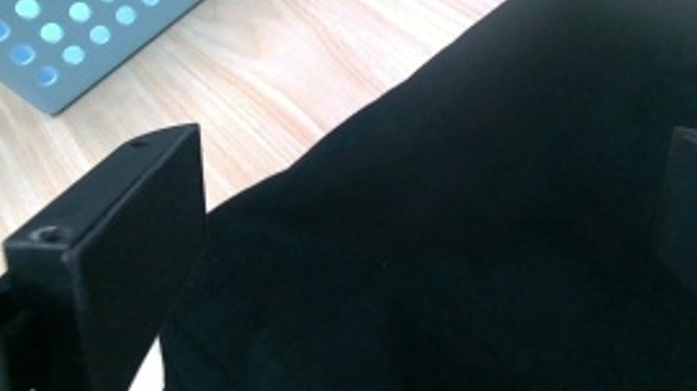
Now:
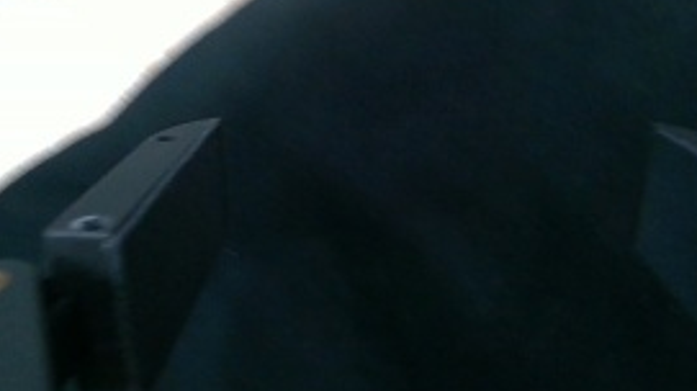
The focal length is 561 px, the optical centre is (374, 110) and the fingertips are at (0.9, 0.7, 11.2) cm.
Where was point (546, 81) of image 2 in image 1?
[617, 151]
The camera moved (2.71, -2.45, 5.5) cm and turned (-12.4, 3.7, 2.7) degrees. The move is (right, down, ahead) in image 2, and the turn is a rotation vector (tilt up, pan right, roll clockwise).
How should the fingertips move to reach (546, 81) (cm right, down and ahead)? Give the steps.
In image 1: (617, 151)
Lens distortion: small
Without the rotation = (617, 151) rotated by (12.4, -3.7, -2.7) degrees = (576, 19)
Disparity in y = 19 - 81 = -62 px
Pixels from centre = 19 - 110 = -91 px
Depth = (focal length * move down - pixels from centre * move ahead) / disparity = (561 * (-2.45) - (-91) * 5.5) / (-62) = (-1374.45 - (-500.5)) / (-62) = -873.95 / (-62) = 14.1 cm
Right of the camera = (x - centre x) * depth / focal length = (546 - 374) * 14.1 / 561 = 4.3 cm
Down from the camera = (y - centre y) * depth / focal length = (81 - 110) * 14.1 / 561 = -0.7 cm
From the fingertips = (right, down, depth) - fingertips = (4.3, -0.7, 14.1) - (0.9, 0.7, 11.2) = (3.4, -1.4, 2.9) cm
Would the fingertips close on that exact spot? no
